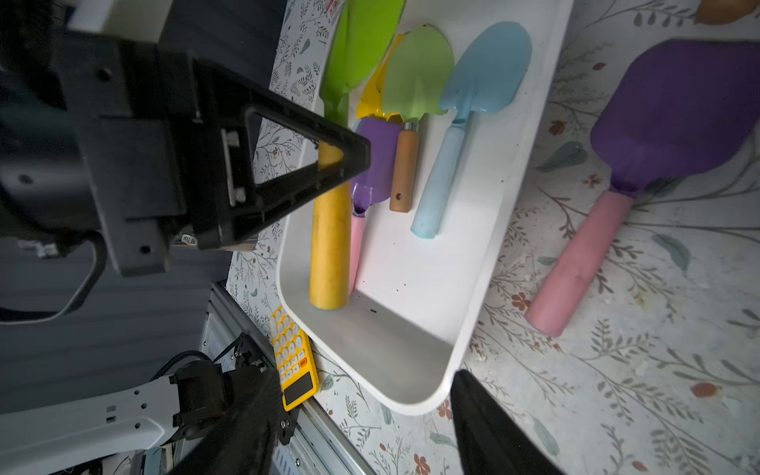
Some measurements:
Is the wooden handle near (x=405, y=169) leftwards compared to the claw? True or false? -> false
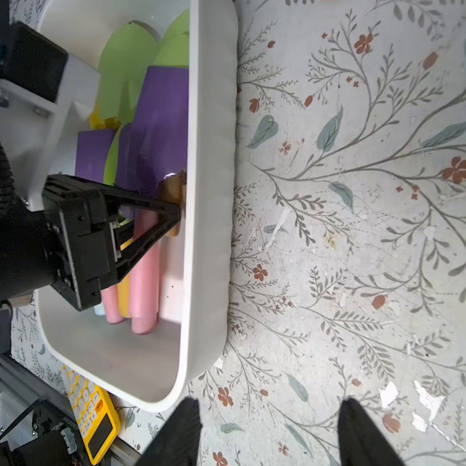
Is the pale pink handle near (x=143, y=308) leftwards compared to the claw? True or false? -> true
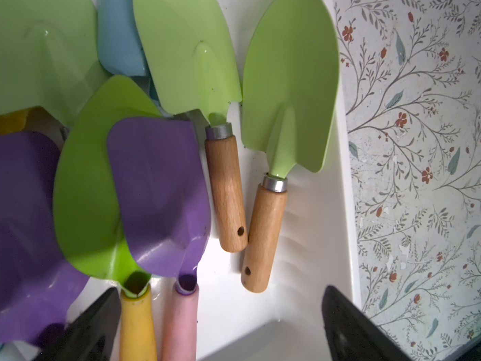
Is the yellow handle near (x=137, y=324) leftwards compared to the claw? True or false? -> true
